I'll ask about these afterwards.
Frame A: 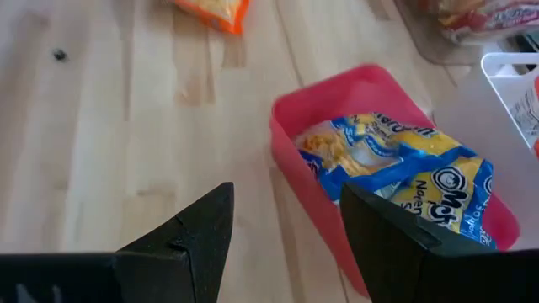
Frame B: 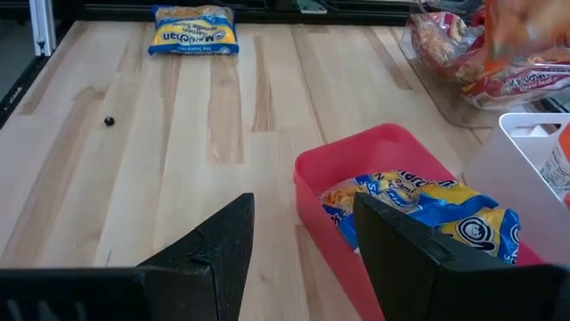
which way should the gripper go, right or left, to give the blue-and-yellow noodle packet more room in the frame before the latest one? Left
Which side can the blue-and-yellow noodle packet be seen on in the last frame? Left
